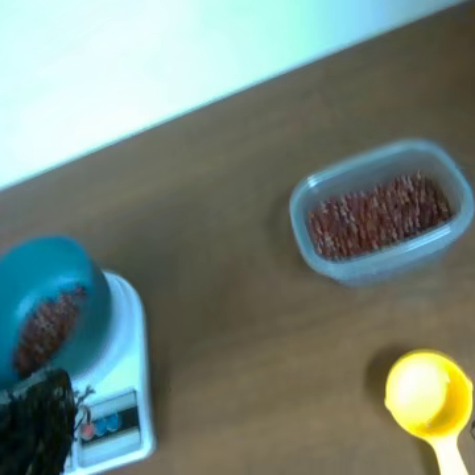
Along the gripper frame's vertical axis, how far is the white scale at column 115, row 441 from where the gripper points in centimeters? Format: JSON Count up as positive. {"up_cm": -27}
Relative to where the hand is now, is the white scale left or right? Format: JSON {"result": "left"}
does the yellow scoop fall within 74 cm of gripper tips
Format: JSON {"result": true}
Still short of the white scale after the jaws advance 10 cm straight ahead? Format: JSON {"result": true}
